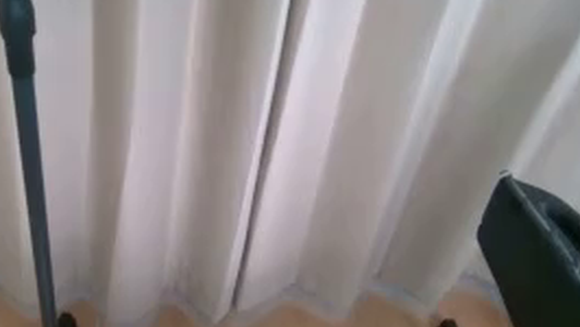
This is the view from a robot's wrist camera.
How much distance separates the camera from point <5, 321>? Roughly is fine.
52 in.
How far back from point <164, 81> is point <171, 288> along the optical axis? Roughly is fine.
15 in.
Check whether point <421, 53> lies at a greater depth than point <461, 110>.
No.
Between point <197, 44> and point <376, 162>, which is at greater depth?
Point <376, 162>.
